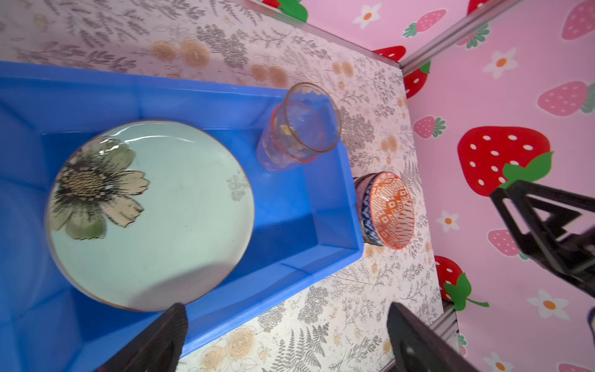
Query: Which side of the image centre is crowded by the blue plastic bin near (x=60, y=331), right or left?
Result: left
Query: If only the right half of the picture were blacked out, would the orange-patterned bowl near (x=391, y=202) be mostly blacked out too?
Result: yes
